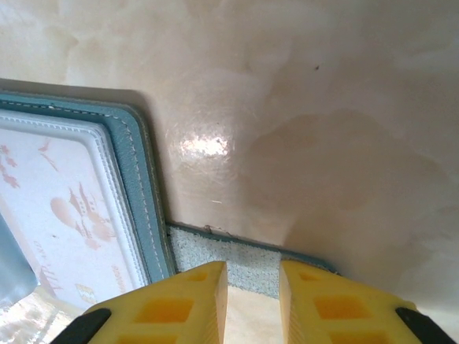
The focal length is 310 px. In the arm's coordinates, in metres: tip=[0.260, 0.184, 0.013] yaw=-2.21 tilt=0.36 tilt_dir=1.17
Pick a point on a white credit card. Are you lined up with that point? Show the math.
White credit card: at (65, 212)
Where the gripper would land: (258, 264)
Offset right in the image: about -0.064 m
Offset up in the image: about 0.011 m
Image right, in the arm's axes = (cos(yaw), sin(yaw)) = (cos(-2.21), sin(-2.21)) = (-0.597, -0.803)
Image up, in the arm's axes = (-sin(yaw), cos(yaw)) = (0.803, -0.597)
Move = offset right * image right + offset up * image up = -0.064 * (-0.597, -0.803) + 0.011 * (0.803, -0.597) = (0.047, 0.045) m
New position = tip + move = (0.260, 0.184) + (0.047, 0.045) = (0.307, 0.229) m
Distance to move = sqrt(0.047^2 + 0.045^2) = 0.065 m
Lined up (within 0.02 m)? 0.065 >= 0.02, so no
